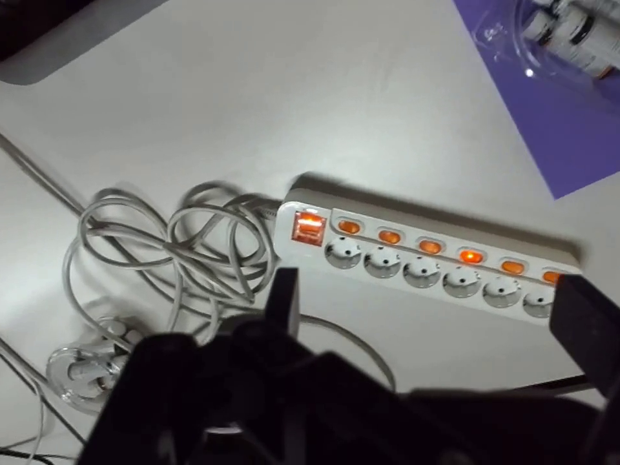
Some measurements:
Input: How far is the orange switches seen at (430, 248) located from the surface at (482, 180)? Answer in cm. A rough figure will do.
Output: That's roughly 9 centimeters.
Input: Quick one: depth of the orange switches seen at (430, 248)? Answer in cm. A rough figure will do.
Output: Somewhere near 47 centimeters.
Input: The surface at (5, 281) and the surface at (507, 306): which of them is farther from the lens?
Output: The surface at (5, 281) is farther.
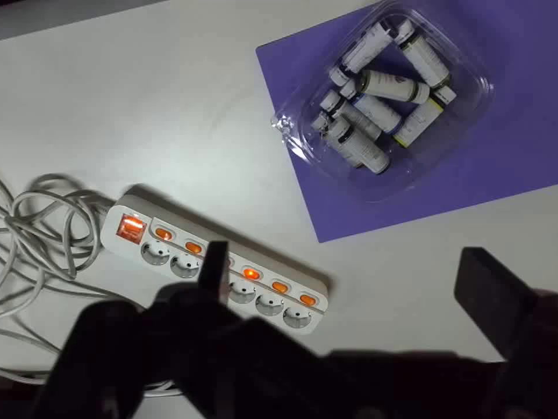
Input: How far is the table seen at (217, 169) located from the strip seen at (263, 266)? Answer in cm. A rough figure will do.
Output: That's roughly 14 centimeters.
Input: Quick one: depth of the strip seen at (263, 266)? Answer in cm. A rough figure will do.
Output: Somewhere near 56 centimeters.
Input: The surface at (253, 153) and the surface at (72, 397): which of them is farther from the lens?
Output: The surface at (253, 153) is farther.
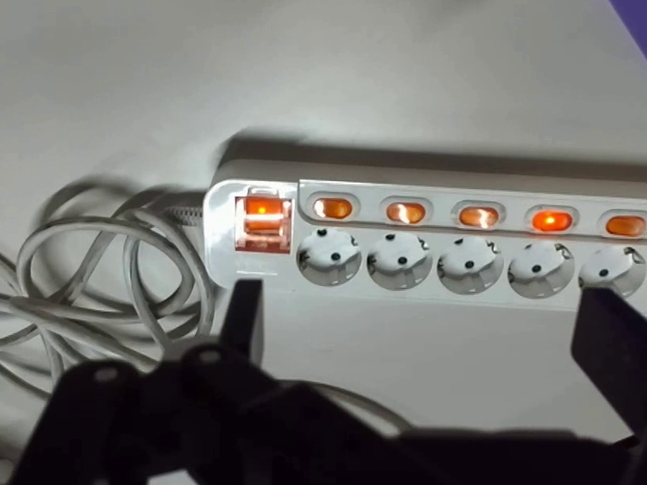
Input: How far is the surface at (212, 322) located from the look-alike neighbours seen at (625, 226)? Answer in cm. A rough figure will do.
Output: That's roughly 27 centimeters.
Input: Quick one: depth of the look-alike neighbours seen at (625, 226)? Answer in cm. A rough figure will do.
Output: Somewhere near 34 centimeters.
